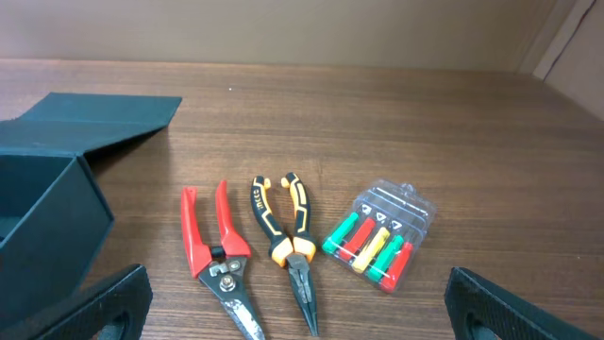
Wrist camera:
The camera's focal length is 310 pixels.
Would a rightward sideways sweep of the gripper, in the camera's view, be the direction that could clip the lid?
no

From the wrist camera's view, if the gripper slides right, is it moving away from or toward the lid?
away from

